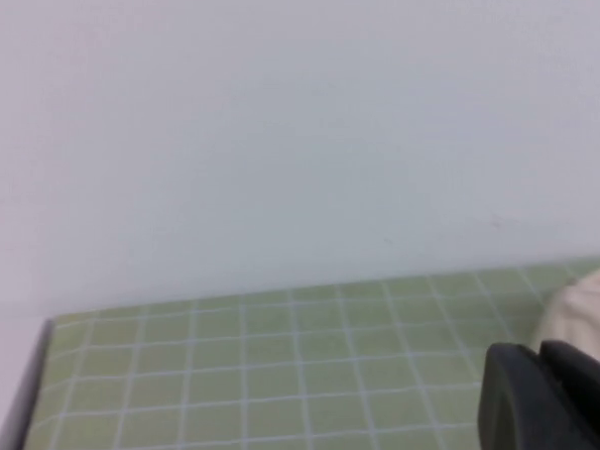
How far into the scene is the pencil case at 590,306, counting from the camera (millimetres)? It's roughly 459 mm from the lens.
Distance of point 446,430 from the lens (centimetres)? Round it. 47 cm, roughly.
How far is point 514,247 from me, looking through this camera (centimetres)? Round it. Looks like 66 cm.
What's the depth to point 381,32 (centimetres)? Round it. Depth: 53 cm.
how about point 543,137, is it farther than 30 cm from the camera Yes
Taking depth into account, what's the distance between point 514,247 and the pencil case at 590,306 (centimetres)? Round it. Roughly 21 cm in a straight line.
